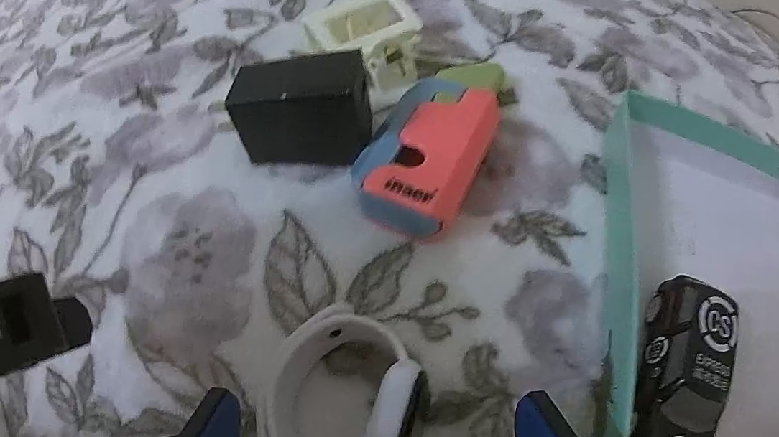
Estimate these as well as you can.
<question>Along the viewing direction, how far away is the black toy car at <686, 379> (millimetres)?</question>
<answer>106 millimetres</answer>
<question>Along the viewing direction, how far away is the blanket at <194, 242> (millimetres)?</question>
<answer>168 millimetres</answer>
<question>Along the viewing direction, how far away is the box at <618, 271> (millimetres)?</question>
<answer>137 millimetres</answer>
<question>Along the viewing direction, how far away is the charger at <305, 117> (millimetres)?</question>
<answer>155 millimetres</answer>
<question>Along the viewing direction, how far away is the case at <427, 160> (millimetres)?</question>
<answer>154 millimetres</answer>
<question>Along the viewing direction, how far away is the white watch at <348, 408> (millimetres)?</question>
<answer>138 millimetres</answer>
